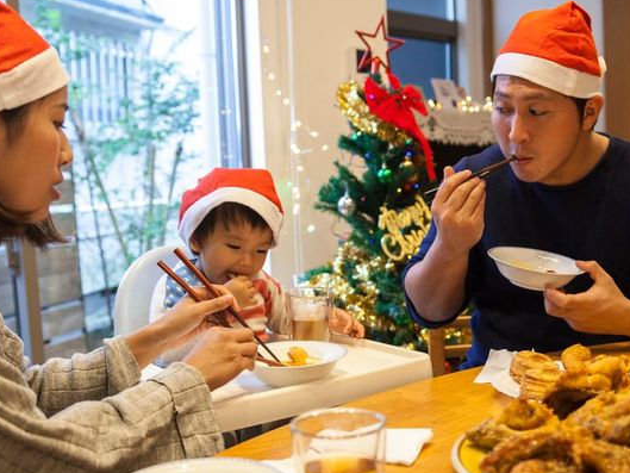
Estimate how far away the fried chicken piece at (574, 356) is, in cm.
129.3
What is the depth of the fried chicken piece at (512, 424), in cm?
98.8
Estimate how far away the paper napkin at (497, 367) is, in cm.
152.0
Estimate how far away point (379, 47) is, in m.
3.914
